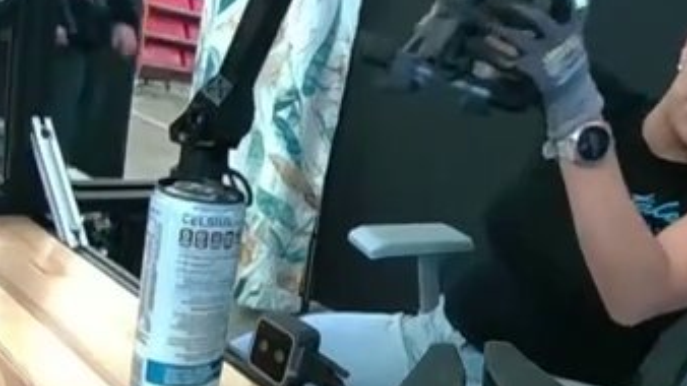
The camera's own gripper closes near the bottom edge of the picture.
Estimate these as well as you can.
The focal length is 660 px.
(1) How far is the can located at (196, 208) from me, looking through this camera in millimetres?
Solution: 393
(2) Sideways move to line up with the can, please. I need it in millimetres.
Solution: 138 to the left
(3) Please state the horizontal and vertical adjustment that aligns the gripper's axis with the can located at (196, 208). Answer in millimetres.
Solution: 138 to the left; 47 down
